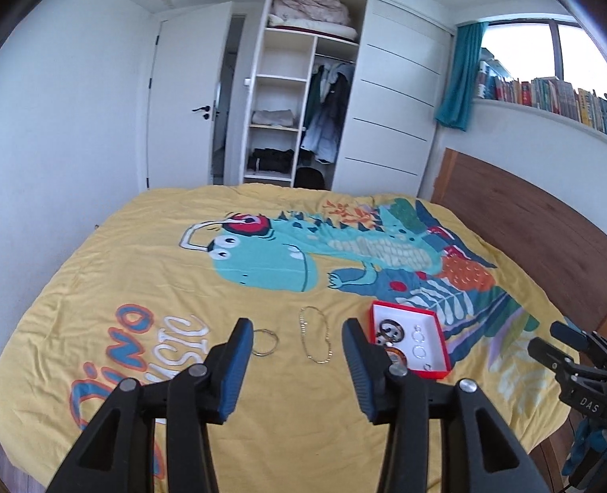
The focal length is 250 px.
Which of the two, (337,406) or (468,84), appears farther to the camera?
(468,84)

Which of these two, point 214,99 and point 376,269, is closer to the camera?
point 376,269

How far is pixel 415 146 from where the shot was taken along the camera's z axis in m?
1.63

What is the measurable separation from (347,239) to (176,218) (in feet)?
2.30

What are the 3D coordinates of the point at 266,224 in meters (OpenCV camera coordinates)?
(-0.145, -0.085, 0.948)

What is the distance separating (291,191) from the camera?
1.33m

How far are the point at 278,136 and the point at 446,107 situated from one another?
4.338ft

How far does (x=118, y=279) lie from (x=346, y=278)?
69.1cm

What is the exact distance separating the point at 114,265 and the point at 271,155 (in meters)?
1.40

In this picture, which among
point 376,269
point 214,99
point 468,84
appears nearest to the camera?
point 376,269

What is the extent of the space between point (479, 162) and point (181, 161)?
2.23m

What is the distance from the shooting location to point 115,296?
496 mm

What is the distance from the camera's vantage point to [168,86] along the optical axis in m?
1.53

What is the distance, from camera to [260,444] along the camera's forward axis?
0.984 ft

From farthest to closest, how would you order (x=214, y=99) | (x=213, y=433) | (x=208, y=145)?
(x=208, y=145)
(x=214, y=99)
(x=213, y=433)

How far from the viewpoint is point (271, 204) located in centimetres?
115.1

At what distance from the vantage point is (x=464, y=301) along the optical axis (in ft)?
2.29

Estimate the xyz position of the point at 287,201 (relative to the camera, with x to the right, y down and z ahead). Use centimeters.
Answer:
(-7.8, -22.3, 120.3)

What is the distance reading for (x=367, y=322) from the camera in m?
0.59

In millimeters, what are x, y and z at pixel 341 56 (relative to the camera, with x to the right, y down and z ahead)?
(305, -1488, 1462)

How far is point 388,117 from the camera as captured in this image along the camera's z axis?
1499 millimetres

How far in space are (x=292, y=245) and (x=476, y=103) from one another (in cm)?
159.8
